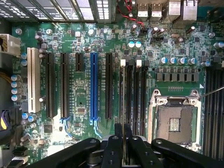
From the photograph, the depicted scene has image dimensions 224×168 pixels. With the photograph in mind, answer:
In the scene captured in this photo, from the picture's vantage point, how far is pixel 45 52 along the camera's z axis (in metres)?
0.190

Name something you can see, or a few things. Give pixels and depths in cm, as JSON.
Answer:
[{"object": "ram", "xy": [123, 98], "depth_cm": 18.8}, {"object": "empty CPU socket", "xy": [174, 124], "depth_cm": 19.8}, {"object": "white latch", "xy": [123, 63], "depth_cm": 17.6}]

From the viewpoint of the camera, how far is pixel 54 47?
0.630 feet

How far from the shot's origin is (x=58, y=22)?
190 mm

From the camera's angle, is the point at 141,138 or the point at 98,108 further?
the point at 98,108

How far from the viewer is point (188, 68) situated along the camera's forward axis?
195mm

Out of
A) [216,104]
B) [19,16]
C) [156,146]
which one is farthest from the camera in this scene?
[216,104]

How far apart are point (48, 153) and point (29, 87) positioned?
0.326 feet

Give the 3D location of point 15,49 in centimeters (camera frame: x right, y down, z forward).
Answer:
(-12.7, -4.8, 18.0)

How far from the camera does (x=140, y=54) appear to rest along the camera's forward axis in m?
0.193

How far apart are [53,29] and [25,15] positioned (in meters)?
0.035

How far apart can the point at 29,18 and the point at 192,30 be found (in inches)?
8.55

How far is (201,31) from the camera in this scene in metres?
0.193

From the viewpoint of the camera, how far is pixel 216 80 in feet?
0.630

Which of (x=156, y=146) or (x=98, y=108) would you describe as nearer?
(x=156, y=146)

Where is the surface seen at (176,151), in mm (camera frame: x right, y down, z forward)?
(42, 42, 88)

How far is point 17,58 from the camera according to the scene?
19.1 cm

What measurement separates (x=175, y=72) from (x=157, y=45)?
0.147ft
